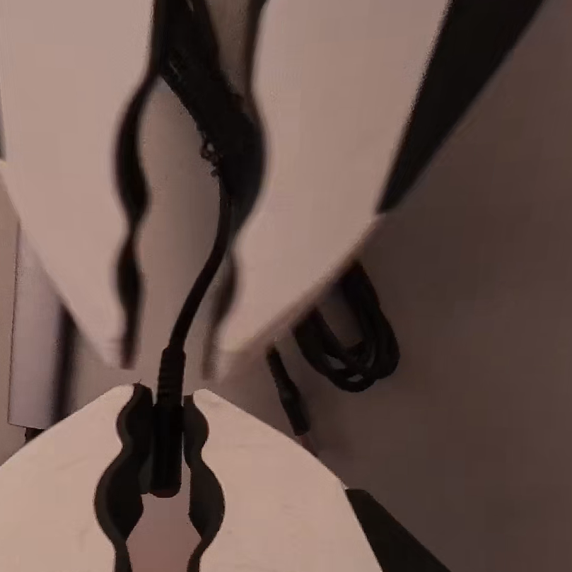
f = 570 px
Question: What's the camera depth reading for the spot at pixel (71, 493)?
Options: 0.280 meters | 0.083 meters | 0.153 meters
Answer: 0.083 meters

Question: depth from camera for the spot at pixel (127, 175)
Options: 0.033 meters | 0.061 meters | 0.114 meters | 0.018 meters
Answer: 0.114 meters

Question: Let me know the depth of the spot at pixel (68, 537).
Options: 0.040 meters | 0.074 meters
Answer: 0.074 meters

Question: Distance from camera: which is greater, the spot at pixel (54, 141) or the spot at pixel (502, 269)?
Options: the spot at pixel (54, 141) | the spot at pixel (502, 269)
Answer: the spot at pixel (502, 269)

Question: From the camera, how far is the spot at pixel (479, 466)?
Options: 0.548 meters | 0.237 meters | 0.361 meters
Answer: 0.237 meters

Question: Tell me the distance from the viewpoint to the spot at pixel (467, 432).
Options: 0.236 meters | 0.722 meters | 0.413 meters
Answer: 0.236 meters

